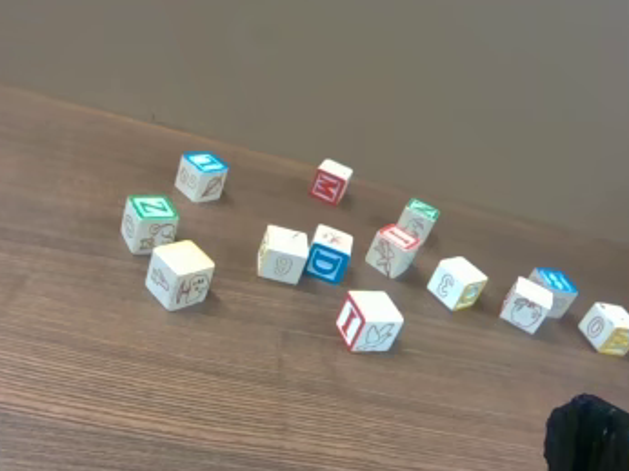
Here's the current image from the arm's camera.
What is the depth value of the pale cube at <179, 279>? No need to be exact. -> Roughly 0.36 metres
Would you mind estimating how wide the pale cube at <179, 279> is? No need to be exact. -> Roughly 0.04 metres
